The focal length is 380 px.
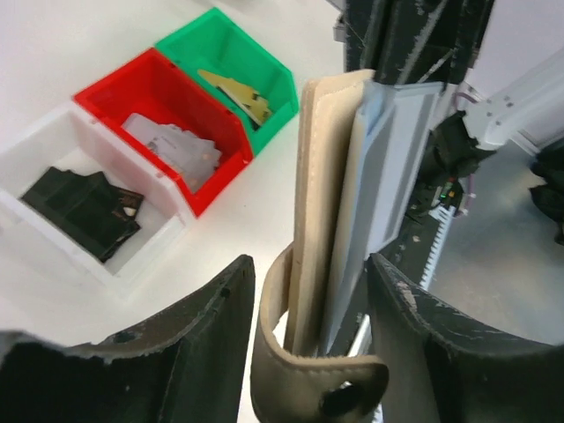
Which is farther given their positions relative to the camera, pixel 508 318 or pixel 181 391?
pixel 508 318

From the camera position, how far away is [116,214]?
460 mm

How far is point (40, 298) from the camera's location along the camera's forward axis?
416 mm

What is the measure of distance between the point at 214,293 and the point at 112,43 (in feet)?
1.852

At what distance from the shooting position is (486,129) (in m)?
0.499

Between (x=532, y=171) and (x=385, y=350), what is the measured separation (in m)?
0.869

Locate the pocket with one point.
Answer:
(380, 176)

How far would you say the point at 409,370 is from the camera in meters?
0.076

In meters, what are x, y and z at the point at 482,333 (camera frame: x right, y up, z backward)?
(0.039, -0.024, -0.070)

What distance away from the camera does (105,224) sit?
17.81 inches

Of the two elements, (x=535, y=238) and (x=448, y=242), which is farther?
(x=535, y=238)

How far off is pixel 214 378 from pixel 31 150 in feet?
1.399

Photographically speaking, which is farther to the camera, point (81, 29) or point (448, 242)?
point (448, 242)

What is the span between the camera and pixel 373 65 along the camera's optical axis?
0.527ft

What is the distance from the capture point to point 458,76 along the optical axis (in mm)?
189

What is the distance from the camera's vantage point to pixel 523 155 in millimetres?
799

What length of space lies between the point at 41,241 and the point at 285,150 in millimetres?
334

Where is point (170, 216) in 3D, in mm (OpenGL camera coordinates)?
(-134, -6, -475)
